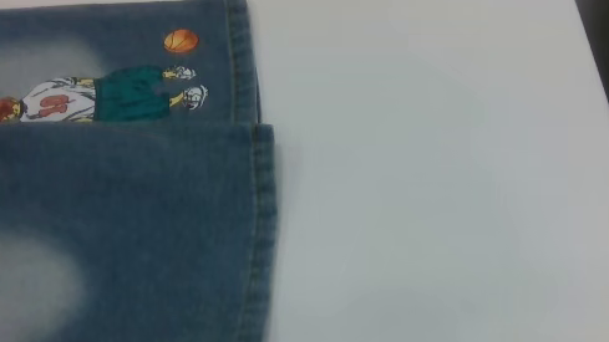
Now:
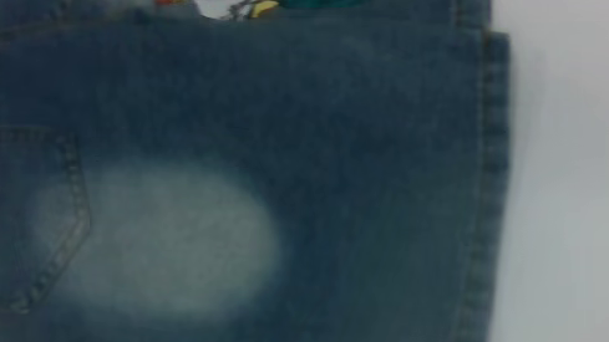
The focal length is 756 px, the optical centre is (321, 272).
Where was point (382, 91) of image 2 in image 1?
[176, 168]
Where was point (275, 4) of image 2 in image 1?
[90, 120]
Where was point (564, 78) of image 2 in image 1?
[316, 157]
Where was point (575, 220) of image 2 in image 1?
[331, 247]
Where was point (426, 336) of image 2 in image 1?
[214, 341]
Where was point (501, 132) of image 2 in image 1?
[270, 188]
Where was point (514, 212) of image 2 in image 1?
[284, 246]
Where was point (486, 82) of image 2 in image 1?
[256, 155]
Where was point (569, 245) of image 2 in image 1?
[327, 265]
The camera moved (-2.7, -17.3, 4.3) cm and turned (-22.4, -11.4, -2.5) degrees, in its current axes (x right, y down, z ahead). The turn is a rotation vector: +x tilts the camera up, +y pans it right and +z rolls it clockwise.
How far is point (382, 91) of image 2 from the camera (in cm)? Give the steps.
In image 1: (176, 168)
Lens distortion: small
With the camera's turn undone = (176, 168) rotated by (22.4, 11.4, 2.5) degrees = (333, -168)
Disparity in y = -168 − 91 = -259 px
Pixels from centre = -168 − 272 = -440 px
Depth = (focal length × move down − pixels from centre × move ahead) ÷ disparity = (756 × (-17.3) − (-440) × 4.3) ÷ (-259) = (-13078.8 − (-1892)) ÷ (-259) = -11186.8 ÷ (-259) = 43.2 cm
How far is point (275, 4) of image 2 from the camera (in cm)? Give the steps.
In image 1: (90, 120)
Lens distortion: small
With the camera's turn undone = (90, 120) rotated by (22.4, 11.4, 2.5) degrees = (238, -227)
Disparity in y = -227 − 4 = -231 px
Pixels from centre = -227 − 272 = -499 px
Depth = (focal length × move down − pixels from centre × move ahead) ÷ disparity = (756 × (-17.3) − (-499) × 4.3) ÷ (-231) = (-13078.8 − (-2145.7)) ÷ (-231) = -10933.1 ÷ (-231) = 47.3 cm
